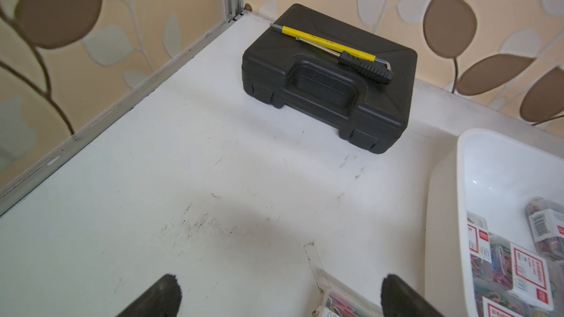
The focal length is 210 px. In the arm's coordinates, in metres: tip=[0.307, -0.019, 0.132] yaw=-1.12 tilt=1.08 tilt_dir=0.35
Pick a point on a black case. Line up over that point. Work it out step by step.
Black case: pixel (291, 74)
Going straight down, the gripper lands at: (257, 303)
Offset right in the image: about 0.026 m
Offset up in the image: about 0.245 m
Image right, in the arm's axes = (cos(yaw), sin(yaw)) = (cos(-1.12), sin(-1.12)) = (0.436, -0.900)
Image up, in the arm's axes = (-sin(yaw), cos(yaw)) = (0.900, 0.436)
Move = offset right * image right + offset up * image up = 0.026 * (0.436, -0.900) + 0.245 * (0.900, 0.436) = (0.232, 0.083) m
New position = tip + move = (0.307, -0.019) + (0.232, 0.083) = (0.539, 0.064) m
Distance to move = sqrt(0.232^2 + 0.083^2) = 0.246 m
Lined up before the move (within 0.02 m)? 0.246 >= 0.02, so no
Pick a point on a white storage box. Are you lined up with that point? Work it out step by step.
White storage box: pixel (492, 173)
Going straight down, the gripper lands at: (257, 303)
Offset right in the image: about 0.299 m
Offset up in the image: about 0.136 m
Image right, in the arm's axes = (cos(yaw), sin(yaw)) = (cos(-1.12), sin(-1.12)) = (0.436, -0.900)
Image up, in the arm's axes = (-sin(yaw), cos(yaw)) = (0.900, 0.436)
Move = offset right * image right + offset up * image up = 0.299 * (0.436, -0.900) + 0.136 * (0.900, 0.436) = (0.253, -0.210) m
New position = tip + move = (0.307, -0.019) + (0.253, -0.210) = (0.560, -0.229) m
Distance to move = sqrt(0.253^2 + (-0.210)^2) = 0.329 m
Lined up (within 0.02 m)? 0.329 >= 0.02, so no
